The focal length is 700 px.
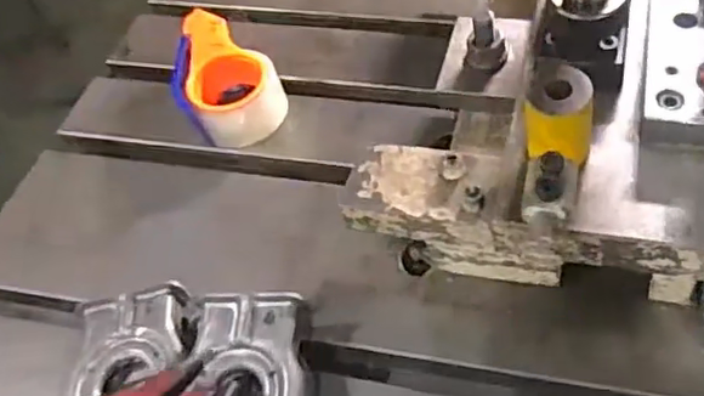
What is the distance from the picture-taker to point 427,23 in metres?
0.797

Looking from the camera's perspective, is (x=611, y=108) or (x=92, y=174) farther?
(x=92, y=174)

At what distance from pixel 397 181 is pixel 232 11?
0.350 meters

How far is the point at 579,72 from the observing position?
19.08 inches

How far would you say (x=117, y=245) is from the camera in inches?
28.63

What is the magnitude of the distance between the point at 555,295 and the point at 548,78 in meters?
0.193

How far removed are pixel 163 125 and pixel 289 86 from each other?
0.532ft

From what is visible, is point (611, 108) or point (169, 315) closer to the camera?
point (611, 108)

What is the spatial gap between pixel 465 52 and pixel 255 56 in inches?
9.10

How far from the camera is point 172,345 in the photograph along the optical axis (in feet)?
2.072

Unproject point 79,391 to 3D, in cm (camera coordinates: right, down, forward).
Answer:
(-21.0, 14.9, 63.2)

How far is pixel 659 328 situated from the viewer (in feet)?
1.795

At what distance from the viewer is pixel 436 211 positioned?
55.4 centimetres

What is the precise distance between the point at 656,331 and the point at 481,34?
296 mm

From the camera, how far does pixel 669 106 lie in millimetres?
511

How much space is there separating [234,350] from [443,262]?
0.177 metres

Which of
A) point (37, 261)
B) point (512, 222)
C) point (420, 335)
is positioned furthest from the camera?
point (37, 261)

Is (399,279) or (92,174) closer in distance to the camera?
(399,279)

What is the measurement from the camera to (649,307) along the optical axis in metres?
0.554

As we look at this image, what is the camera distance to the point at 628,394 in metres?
0.538

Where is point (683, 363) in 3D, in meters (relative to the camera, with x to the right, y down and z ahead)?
(0.260, 0.130, 0.534)

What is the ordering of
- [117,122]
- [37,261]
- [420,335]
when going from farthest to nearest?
1. [117,122]
2. [37,261]
3. [420,335]

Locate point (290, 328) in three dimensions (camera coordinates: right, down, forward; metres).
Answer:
(-0.043, 0.097, 0.576)
